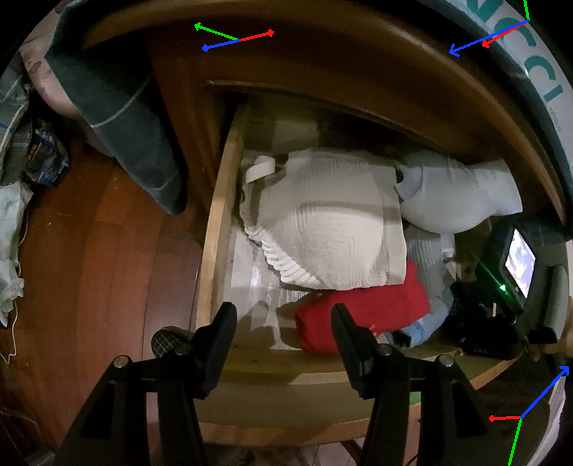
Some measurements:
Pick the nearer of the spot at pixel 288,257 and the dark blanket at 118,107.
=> dark blanket at 118,107
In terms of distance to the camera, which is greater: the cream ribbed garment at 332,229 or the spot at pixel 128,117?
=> cream ribbed garment at 332,229
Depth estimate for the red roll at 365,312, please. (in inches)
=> 6.5
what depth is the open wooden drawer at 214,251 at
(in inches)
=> 5.9
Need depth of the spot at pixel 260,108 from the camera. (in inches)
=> 9.0
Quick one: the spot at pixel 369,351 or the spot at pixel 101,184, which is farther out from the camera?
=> spot at pixel 101,184
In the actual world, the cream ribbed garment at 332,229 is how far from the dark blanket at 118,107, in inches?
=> 6.7
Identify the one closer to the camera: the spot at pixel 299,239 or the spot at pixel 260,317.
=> spot at pixel 299,239
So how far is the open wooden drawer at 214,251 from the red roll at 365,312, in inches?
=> 5.0
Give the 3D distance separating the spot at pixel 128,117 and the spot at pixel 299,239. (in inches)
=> 6.2
